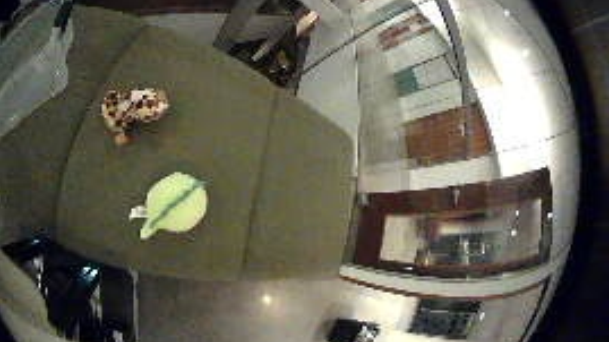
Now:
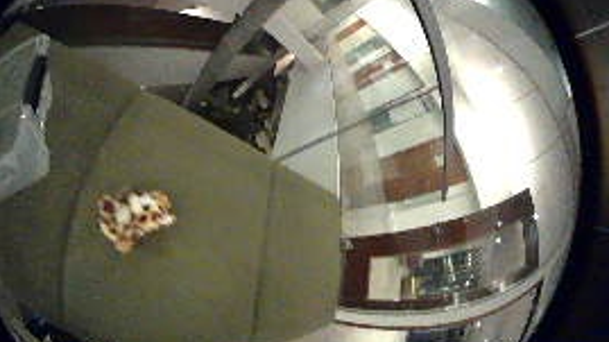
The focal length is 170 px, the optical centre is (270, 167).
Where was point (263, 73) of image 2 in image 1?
[283, 34]
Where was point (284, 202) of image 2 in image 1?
[288, 125]
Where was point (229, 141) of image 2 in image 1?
[235, 66]
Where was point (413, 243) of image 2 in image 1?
[431, 204]
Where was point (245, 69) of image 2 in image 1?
[264, 29]
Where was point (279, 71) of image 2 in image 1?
[300, 32]
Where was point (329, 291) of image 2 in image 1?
[335, 231]
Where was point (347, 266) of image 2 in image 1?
[362, 221]
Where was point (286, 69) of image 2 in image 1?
[307, 30]
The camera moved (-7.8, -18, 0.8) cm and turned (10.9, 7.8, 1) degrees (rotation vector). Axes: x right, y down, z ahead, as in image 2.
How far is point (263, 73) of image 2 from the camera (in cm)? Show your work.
In image 1: (283, 34)
Lens distortion: too large to triangulate
Estimated depth ≈ 563.0 cm
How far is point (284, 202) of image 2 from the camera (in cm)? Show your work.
In image 1: (288, 125)
Lens distortion: small
With the camera's turn undone = (288, 125) rotated by (-10.9, -7.8, -1) degrees = (264, 158)
Parallax in y = 158 − 202 = -44 px
Pixels from centre = 158 − 167 = -9 px
Depth = (focal length × move down − pixels from centre × move ahead) ÷ parallax = (170 × (-18) − (-9) × 0.8) ÷ (-44) = (-3060 − (-7.2)) ÷ (-44) = -3052.8 ÷ (-44) = 69.4 cm
